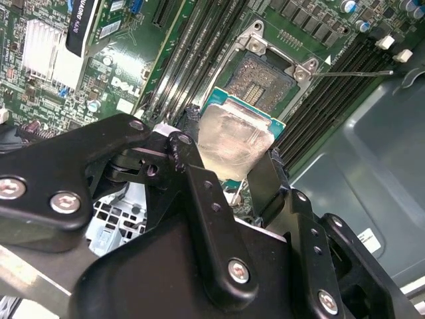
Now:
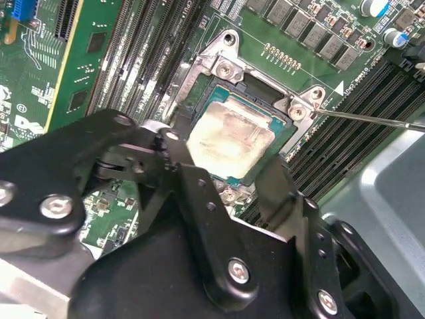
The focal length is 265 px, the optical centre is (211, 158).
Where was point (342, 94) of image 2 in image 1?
[330, 64]
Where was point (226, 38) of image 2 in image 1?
[256, 26]
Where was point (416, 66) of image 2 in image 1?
[375, 44]
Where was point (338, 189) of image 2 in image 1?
[328, 135]
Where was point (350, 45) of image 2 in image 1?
[333, 30]
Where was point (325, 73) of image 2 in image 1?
[318, 49]
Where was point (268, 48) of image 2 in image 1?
[282, 33]
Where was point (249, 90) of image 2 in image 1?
[269, 60]
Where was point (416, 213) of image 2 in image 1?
[377, 141]
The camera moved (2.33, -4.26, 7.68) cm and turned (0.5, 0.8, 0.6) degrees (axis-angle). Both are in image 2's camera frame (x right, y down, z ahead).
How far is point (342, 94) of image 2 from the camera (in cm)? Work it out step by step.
Same point in image 1: (330, 64)
Lens distortion: small
With the camera's turn undone = (330, 64) rotated by (-0.5, -0.8, -0.6) degrees = (324, 66)
Disparity in y = 66 - 94 = -28 px
Pixels from centre = 66 - 158 = -92 px
Depth = (focal length * move down - pixels from centre * move ahead) / disparity = (265 * (-4.26) - (-92) * 7.68) / (-28) = (-1128.9 - (-706.56)) / (-28) = -422.34 / (-28) = 15.1 cm
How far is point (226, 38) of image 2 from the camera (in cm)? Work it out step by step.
Same point in image 1: (256, 26)
Lens distortion: small
With the camera's turn undone = (256, 26) rotated by (-0.5, -0.8, -0.6) degrees = (251, 29)
Disparity in x = 251 - 226 = 25 px
Pixels from centre = 251 - 211 = 40 px
Depth = (focal length * move right - pixels from centre * move ahead) / disparity = (265 * 2.33 - 40 * 7.68) / 25 = (617.45 - 307.2) / 25 = 310.25 / 25 = 12.4 cm
